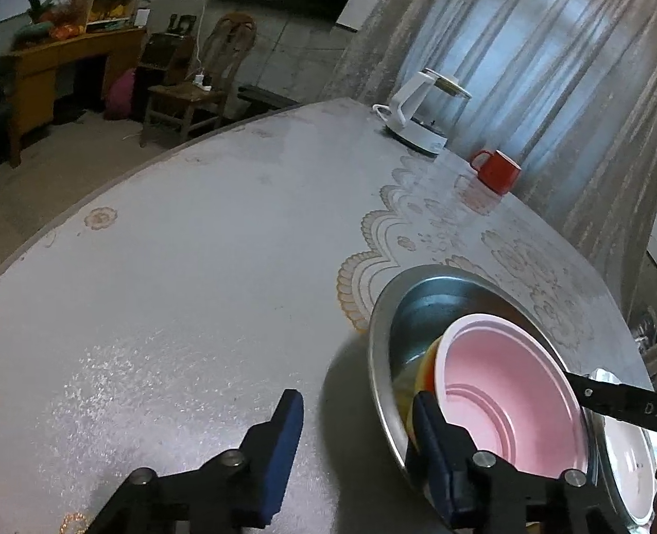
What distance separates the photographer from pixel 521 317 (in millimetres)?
194

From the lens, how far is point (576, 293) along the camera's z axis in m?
0.475

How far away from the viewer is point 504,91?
1384 millimetres

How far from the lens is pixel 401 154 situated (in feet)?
1.753

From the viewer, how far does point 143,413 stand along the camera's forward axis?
0.115 meters

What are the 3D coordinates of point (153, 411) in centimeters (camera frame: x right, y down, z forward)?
(-8.1, 6.1, 11.7)

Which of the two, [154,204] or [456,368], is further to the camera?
[154,204]

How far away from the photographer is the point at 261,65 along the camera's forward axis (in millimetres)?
1797

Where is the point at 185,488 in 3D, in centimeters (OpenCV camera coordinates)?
(-3.8, 5.3, 5.9)

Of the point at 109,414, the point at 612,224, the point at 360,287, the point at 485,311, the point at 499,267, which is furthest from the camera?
the point at 612,224

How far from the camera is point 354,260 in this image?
0.824 ft

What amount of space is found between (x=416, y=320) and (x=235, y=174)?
21.1 cm

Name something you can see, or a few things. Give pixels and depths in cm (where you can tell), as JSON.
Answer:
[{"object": "red mug", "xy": [498, 171], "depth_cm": 64.5}, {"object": "white kettle", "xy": [421, 114]}, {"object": "steel bowl", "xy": [411, 294], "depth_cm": 16.6}, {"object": "pink bowl", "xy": [503, 392], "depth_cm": 16.9}]

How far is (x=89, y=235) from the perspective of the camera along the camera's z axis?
0.170 m

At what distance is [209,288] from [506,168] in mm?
706

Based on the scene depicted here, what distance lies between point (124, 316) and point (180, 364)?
4.4cm

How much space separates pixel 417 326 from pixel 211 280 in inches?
5.02

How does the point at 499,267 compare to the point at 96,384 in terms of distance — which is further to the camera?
the point at 499,267
